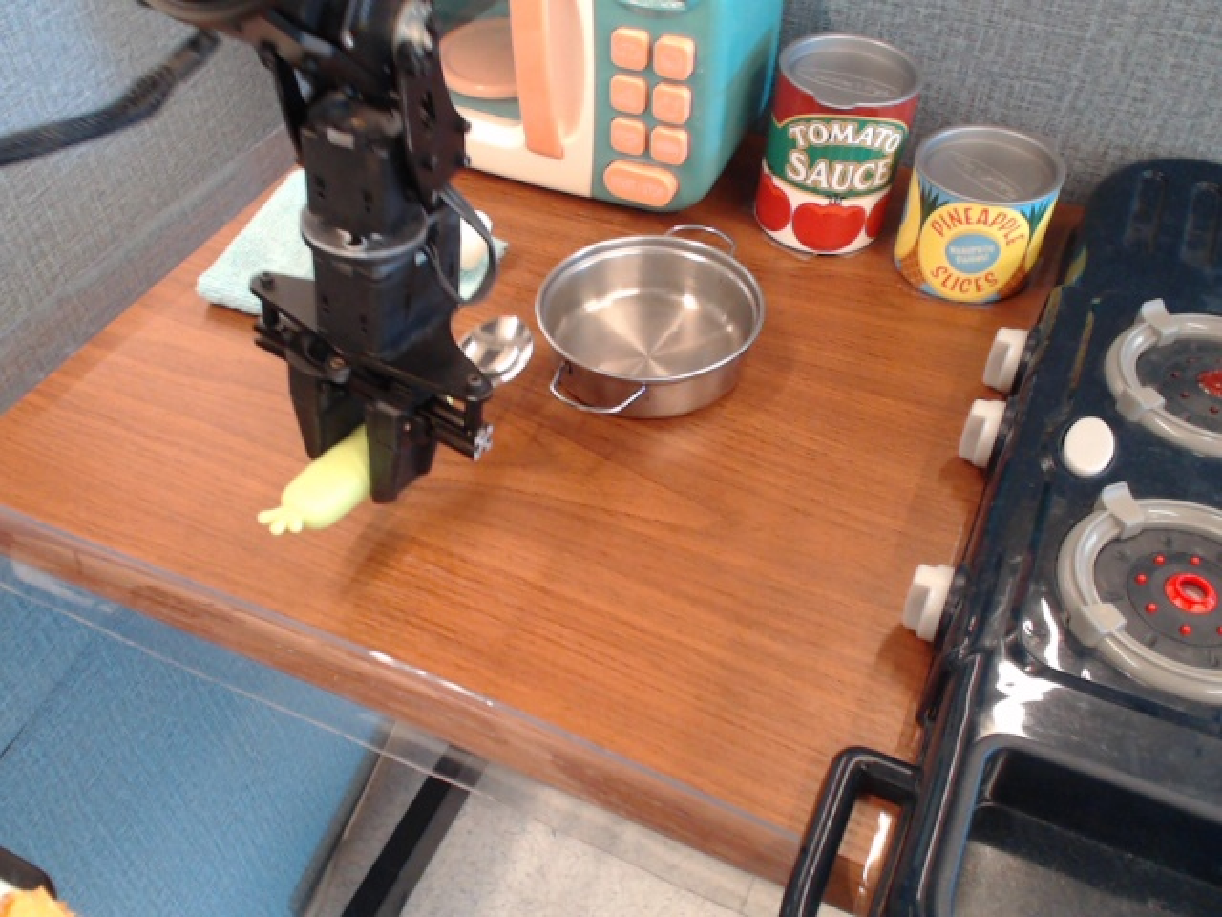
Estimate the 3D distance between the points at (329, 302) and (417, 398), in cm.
4.3
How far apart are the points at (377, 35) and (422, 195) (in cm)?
6.2
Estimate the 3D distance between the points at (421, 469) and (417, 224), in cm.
10.6
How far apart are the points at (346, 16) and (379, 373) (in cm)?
15.1
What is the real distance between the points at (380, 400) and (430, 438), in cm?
2.9
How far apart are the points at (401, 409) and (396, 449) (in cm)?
1.8
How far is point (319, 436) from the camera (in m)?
0.430
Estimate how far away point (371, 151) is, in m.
0.339
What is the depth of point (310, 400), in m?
0.417
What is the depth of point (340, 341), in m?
0.394
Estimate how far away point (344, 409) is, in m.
0.437
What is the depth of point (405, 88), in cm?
32.2
